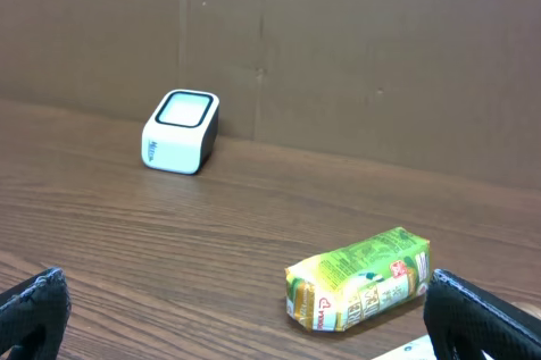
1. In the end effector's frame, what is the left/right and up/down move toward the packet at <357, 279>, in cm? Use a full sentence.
It's 9.0 cm right and 14.4 cm down in the gripper's frame.
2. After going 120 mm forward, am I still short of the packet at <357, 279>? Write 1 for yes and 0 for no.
1
